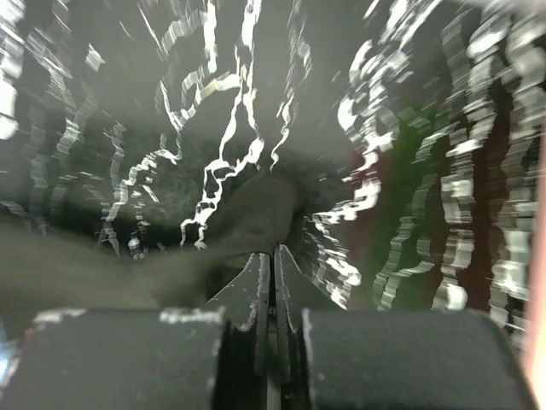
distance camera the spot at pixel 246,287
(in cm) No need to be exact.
10 cm
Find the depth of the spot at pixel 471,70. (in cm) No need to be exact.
31 cm
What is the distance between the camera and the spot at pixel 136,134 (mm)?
288 mm
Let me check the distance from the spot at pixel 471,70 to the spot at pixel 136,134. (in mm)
312 mm
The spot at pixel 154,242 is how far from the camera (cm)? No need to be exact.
29 cm
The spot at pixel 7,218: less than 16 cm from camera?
nope
